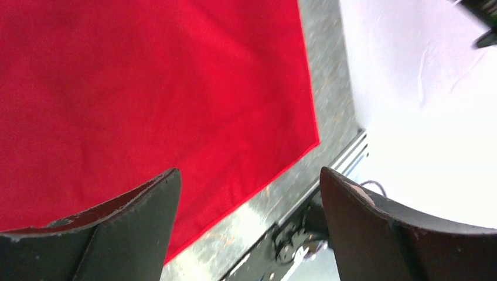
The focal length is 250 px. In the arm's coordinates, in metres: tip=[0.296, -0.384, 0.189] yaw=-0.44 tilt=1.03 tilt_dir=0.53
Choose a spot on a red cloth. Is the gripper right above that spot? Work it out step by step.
Red cloth: at (150, 86)
Where the gripper would land: (140, 147)
Offset right in the picture ≈ 0.014 m
Offset up in the picture ≈ 0.067 m
Picture right, in the arm's axes = (cos(yaw), sin(yaw)) = (cos(-0.44), sin(-0.44)) = (0.905, -0.426)
Picture up, in the arm's axes = (-sin(yaw), cos(yaw)) = (0.426, 0.905)
Move = offset right × picture right + offset up × picture up = 0.014 × (0.905, -0.426) + 0.067 × (0.426, 0.905) = (0.041, 0.055) m
New position = tip + move = (0.296, -0.384) + (0.041, 0.055) = (0.337, -0.329) m
Length of the move = √(0.041² + 0.055²) = 0.069 m
Lined up (within 0.02 m)? 0.069 ≥ 0.02, so no
